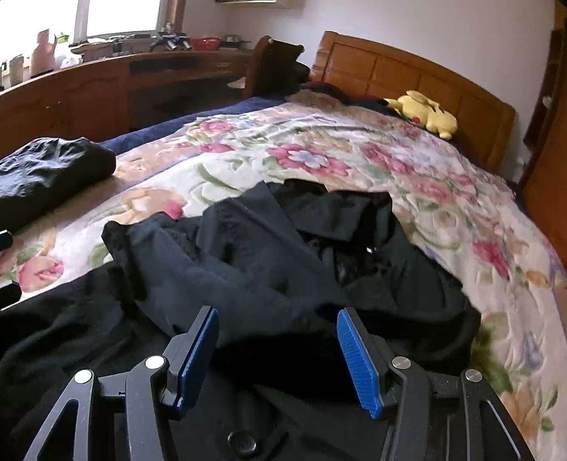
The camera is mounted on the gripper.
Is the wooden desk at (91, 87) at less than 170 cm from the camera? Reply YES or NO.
YES.
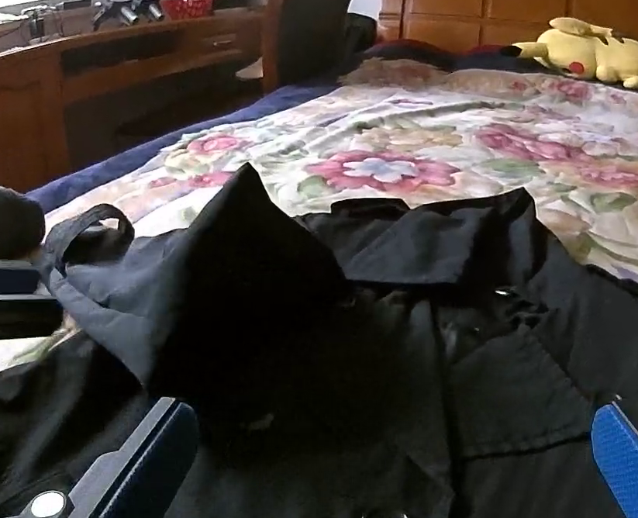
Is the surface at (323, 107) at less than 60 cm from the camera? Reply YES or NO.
NO.
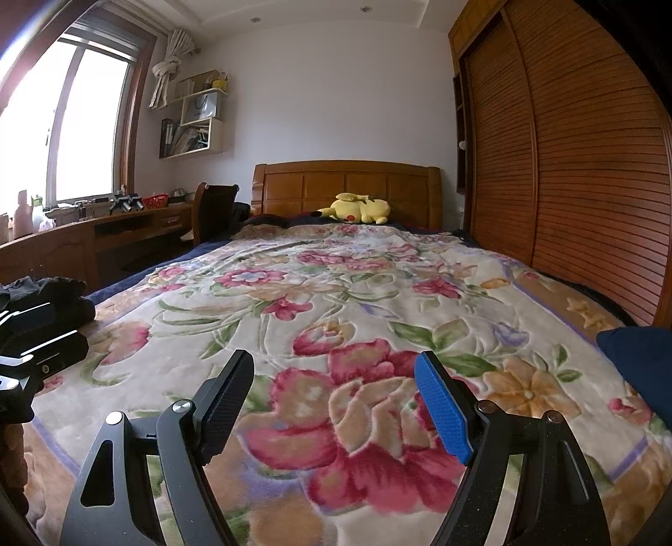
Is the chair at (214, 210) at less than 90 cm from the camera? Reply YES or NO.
NO.
